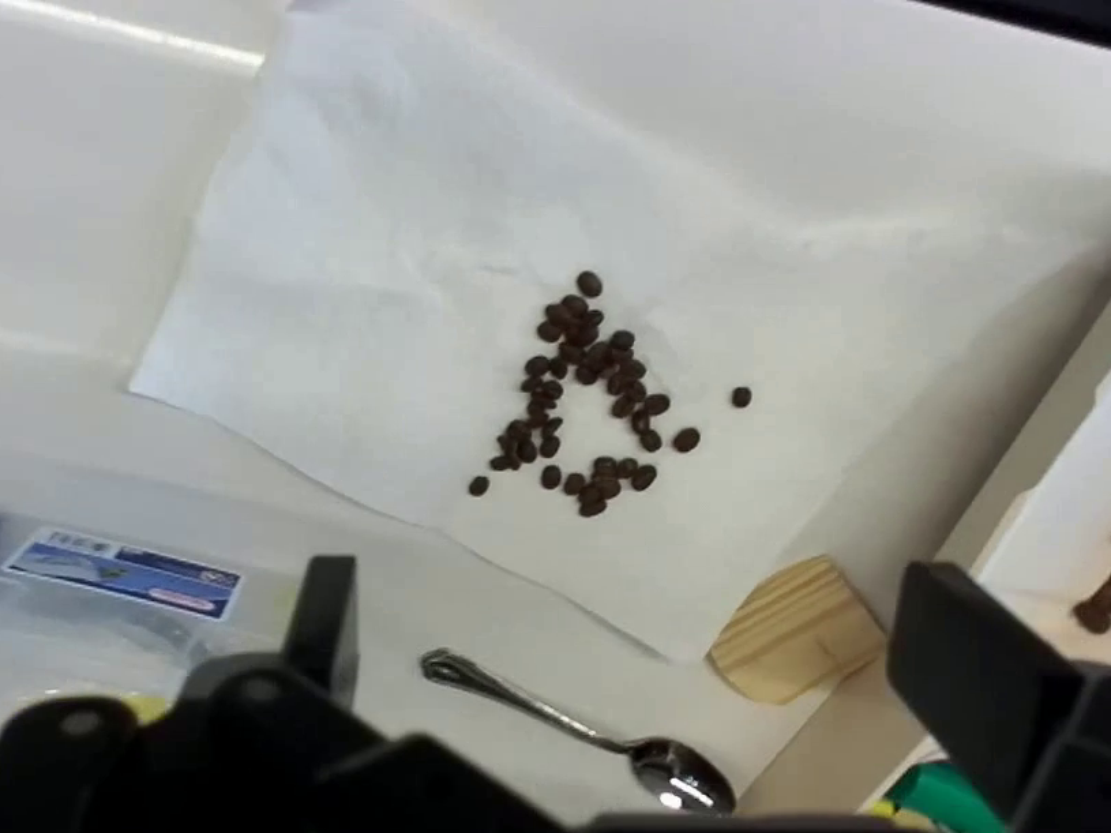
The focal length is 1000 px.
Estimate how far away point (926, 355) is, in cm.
38.8
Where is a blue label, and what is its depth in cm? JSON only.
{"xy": [124, 569], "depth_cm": 42.1}
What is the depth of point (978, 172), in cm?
35.3
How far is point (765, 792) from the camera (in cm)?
49.4
